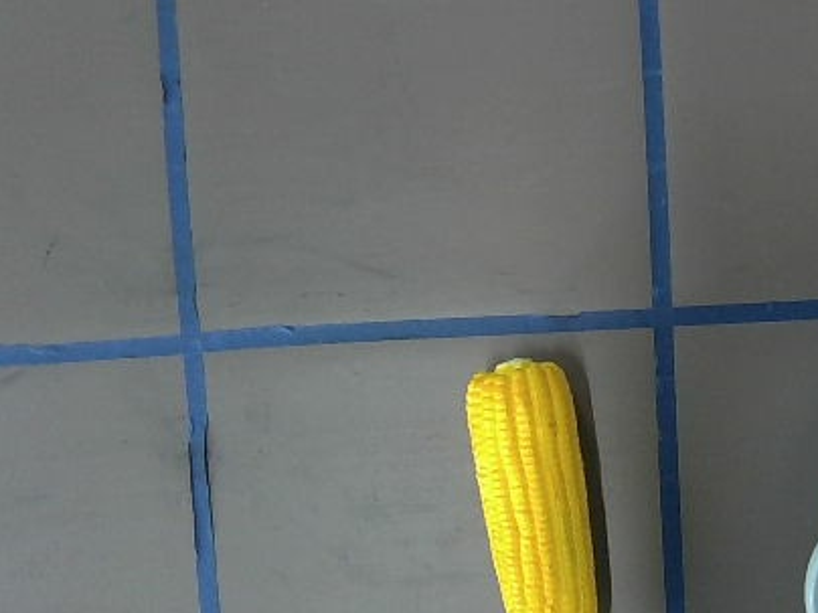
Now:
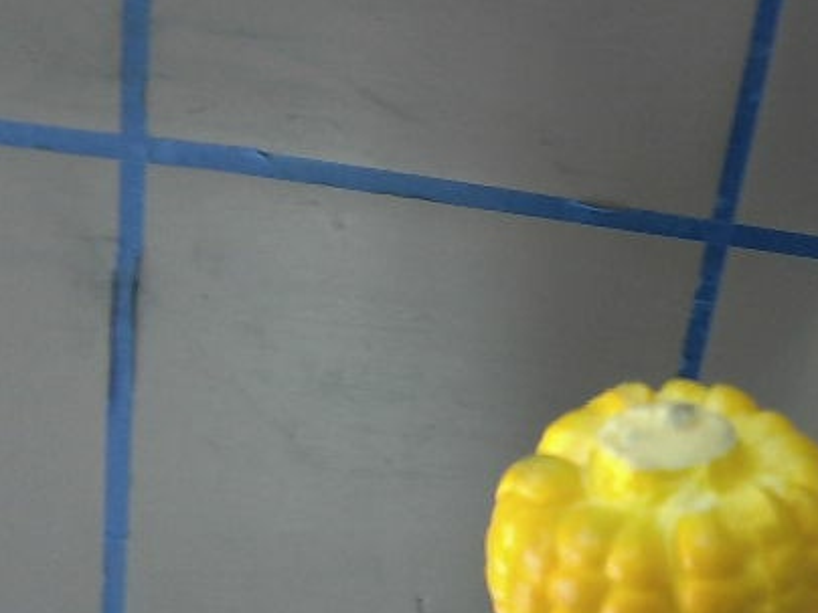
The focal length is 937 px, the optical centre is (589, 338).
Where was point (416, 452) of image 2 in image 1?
[449, 555]
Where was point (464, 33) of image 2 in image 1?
[424, 203]
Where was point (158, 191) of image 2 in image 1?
[214, 372]
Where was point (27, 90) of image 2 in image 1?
[112, 315]
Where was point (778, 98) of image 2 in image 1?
[684, 197]
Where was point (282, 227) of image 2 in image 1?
[311, 383]
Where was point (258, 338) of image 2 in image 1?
[305, 478]
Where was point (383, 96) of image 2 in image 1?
[372, 263]
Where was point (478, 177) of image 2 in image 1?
[456, 311]
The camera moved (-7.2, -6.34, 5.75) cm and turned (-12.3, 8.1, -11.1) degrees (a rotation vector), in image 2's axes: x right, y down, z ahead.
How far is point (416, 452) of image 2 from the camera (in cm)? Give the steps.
Match in image 1: (449, 555)
Lens distortion: small
With the camera's turn undone = (449, 555) rotated by (12.3, -8.1, 11.1) degrees = (294, 311)
Disparity in y = 311 - 452 = -141 px
Pixels from centre = 311 - 338 = -27 px
Depth = (focal length · move down - pixels from centre · move ahead) / disparity = (937 · (-6.34) - (-27) · 5.75) / (-141) = (-5940.58 - (-155.25)) / (-141) = -5785.33 / (-141) = 41.0 cm
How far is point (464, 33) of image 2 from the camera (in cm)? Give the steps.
Match in image 1: (424, 203)
Lens distortion: small
With the camera's turn undone = (424, 203) rotated by (12.3, -8.1, 11.1) degrees = (322, -67)
Disparity in x = 322 - 464 = -142 px
Pixels from centre = 322 - 589 = -267 px
Depth = (focal length · move right - pixels from centre · move ahead) / disparity = (937 · (-7.2) - (-267) · 5.75) / (-142) = (-6746.4 - (-1535.25)) / (-142) = -5211.15 / (-142) = 36.7 cm
